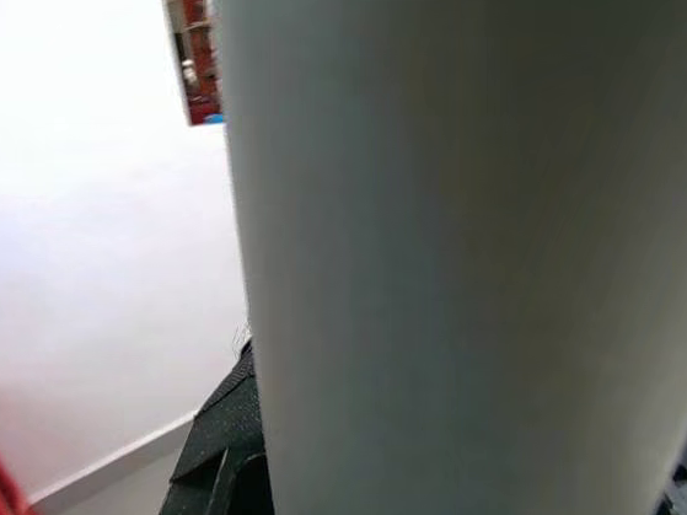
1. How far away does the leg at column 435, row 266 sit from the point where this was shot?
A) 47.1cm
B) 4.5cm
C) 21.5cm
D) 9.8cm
B
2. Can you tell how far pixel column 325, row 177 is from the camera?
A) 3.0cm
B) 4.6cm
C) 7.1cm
B
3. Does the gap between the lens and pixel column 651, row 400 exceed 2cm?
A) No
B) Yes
B
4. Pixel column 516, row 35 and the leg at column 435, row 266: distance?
2.0cm
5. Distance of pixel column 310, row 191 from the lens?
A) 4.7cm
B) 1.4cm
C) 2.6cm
A
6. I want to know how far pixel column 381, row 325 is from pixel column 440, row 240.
1.1cm
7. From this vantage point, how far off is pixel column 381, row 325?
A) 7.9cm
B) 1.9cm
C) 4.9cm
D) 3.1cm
C
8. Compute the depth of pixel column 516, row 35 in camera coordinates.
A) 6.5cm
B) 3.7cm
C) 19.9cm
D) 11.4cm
B
